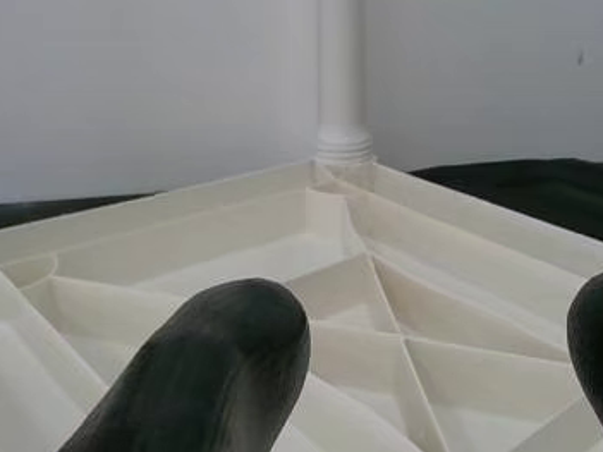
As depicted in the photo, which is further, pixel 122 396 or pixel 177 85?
pixel 177 85

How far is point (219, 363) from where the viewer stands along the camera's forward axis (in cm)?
7.4

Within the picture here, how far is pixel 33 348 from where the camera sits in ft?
1.121

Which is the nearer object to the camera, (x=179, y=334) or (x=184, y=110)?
(x=179, y=334)

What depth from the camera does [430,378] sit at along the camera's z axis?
30.6 cm

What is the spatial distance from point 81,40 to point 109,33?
0.063 ft

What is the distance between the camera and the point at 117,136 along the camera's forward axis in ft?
1.754

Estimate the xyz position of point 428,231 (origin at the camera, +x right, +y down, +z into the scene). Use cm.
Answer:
(8.3, 0.3, 45.3)

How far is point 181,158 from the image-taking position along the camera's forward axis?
0.546 m

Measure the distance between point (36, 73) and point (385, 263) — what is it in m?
0.283

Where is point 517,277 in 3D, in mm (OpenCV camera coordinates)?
(126, 30, 396)

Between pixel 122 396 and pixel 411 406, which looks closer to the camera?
pixel 122 396

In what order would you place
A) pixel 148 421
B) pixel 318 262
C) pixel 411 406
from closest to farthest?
pixel 148 421, pixel 411 406, pixel 318 262

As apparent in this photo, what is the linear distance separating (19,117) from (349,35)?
24.1 cm

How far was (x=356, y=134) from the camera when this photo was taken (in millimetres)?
543

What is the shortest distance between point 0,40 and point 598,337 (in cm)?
49.8

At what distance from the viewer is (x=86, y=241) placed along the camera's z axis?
43.9 centimetres

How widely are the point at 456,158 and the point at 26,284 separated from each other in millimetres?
355

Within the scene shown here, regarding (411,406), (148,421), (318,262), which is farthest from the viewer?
(318,262)

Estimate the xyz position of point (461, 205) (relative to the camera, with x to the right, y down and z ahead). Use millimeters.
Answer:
(105, -14, 454)

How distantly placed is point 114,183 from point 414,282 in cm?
26.3

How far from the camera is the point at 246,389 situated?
76mm

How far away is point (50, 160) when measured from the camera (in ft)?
1.750
